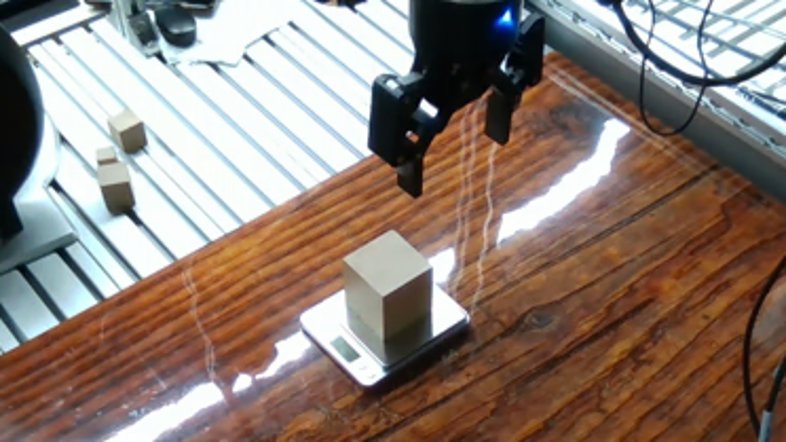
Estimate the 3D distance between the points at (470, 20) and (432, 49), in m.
0.04
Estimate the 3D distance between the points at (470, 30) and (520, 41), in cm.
9.4
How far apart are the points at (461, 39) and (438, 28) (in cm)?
1.6
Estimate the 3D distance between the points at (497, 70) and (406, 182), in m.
0.10
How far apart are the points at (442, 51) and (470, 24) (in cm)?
2.8
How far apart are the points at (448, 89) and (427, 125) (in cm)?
2.8
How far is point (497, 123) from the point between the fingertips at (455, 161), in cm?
4.5
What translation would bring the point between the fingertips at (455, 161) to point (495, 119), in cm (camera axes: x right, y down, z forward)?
3.1, -3.4, 0.7
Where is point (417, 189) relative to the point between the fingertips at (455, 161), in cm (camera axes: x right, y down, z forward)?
-2.9, 2.6, -2.9
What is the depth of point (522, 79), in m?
0.72
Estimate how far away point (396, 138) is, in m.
0.66
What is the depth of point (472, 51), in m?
0.62
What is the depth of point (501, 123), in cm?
74.4
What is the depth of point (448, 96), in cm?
65.9
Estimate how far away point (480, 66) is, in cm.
67.1
